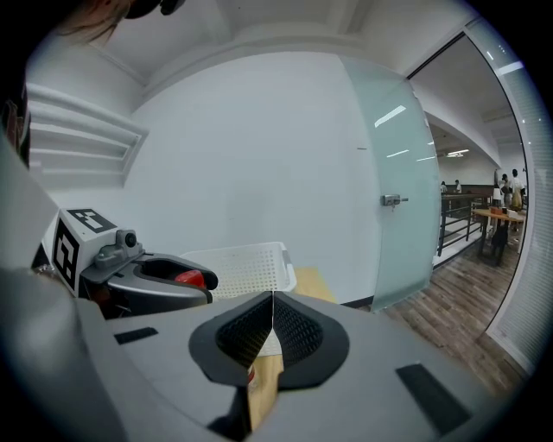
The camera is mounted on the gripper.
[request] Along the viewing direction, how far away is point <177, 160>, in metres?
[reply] 0.841 m
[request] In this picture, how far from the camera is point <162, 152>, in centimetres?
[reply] 83.1 cm
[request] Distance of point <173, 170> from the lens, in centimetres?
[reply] 85.6 cm
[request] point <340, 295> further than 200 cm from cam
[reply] no
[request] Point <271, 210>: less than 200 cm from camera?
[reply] yes
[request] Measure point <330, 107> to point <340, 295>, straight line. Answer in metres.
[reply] 1.528 m
